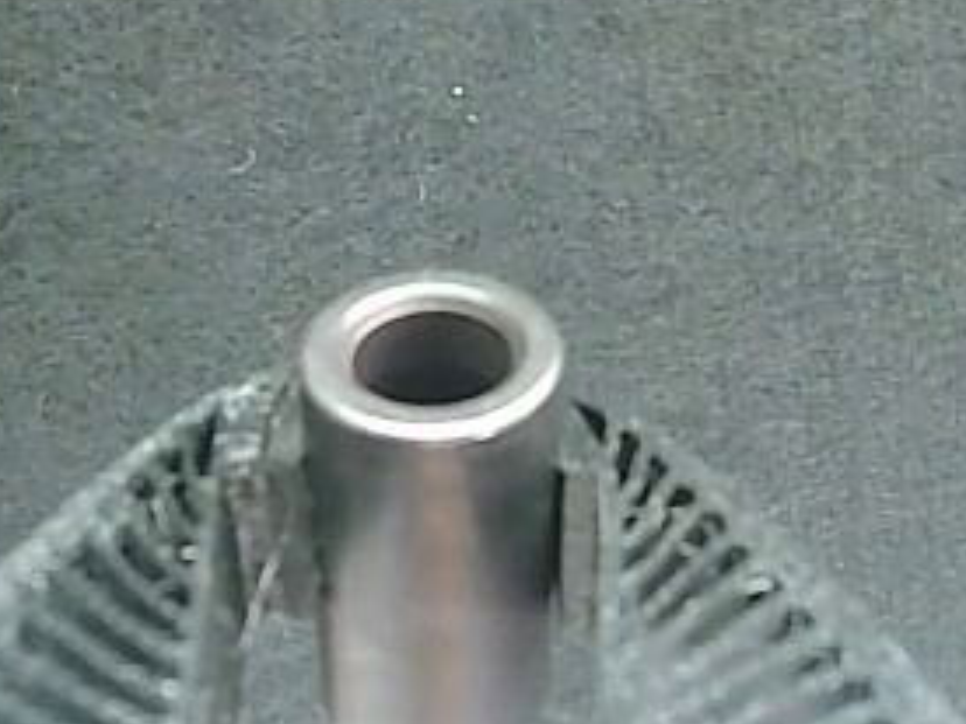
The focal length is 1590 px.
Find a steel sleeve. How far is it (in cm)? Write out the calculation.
Pixel: (428, 589)
Opposite edges: (299, 524), (561, 524)
Size in pixels = 561 - 299 = 262 px
True size ≈ 2.0 cm
Distance from the camera = focal length · true size / size in pixels = 1590 · 2.0 / 262 = 12.1 cm
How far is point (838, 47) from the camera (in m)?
0.24
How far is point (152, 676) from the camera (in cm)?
9.5
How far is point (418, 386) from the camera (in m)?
0.13
